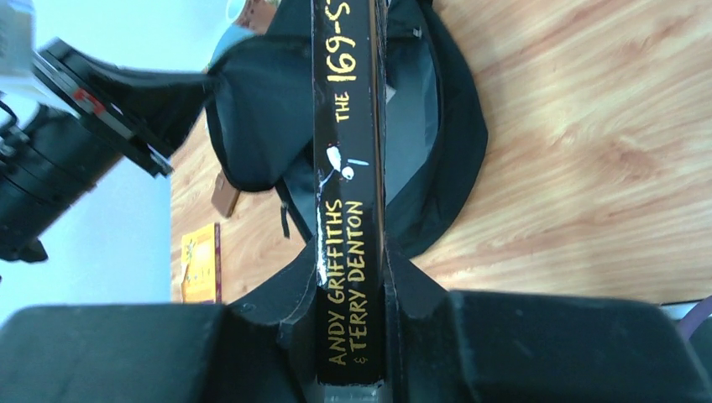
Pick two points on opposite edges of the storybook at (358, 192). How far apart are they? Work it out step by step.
Actual size: about 1.8 cm
Opposite edges: (316, 193), (384, 192)
Size in the image = sqrt((384 - 316)^2 + (193 - 192)^2) = 68 px
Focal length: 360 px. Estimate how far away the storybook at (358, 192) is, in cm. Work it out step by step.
Depth = focal length * actual size / size in the image = 360 * 1.8 / 68 = 9.5 cm
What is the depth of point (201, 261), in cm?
76.3
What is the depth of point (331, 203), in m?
0.093
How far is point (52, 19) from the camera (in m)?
0.766
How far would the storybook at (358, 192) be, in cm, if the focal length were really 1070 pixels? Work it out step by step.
Depth = focal length * actual size / size in the image = 1070 * 1.8 / 68 = 28.3 cm
